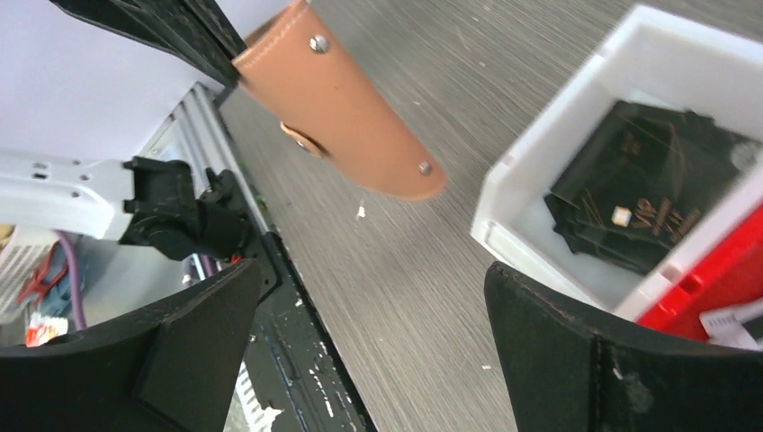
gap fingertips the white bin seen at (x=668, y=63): 24.4cm.
